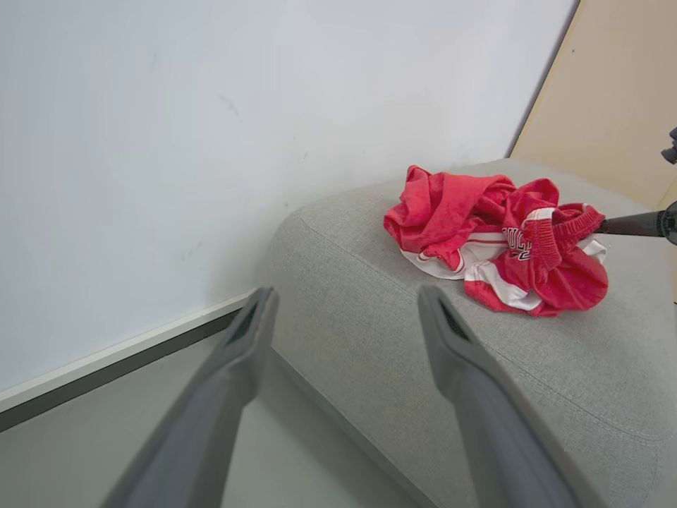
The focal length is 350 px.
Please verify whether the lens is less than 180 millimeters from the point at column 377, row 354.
no
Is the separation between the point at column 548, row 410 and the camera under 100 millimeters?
no
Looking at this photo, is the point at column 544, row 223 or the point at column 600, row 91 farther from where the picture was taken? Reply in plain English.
The point at column 600, row 91 is more distant.
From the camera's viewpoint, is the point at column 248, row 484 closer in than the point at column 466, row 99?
yes
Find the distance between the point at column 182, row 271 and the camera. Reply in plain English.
I'd estimate 590 millimeters.
